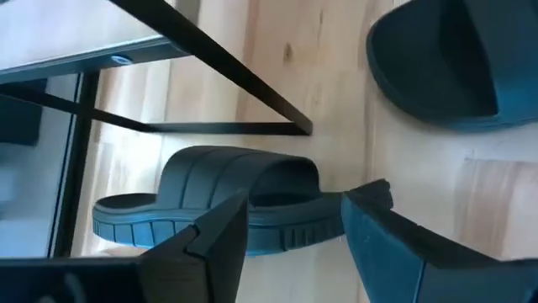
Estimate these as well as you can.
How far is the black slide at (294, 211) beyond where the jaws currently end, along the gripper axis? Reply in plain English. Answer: The gripper's remaining advance to be level with the black slide at (294, 211) is 0.008m.
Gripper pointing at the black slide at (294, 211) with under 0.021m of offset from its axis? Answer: yes
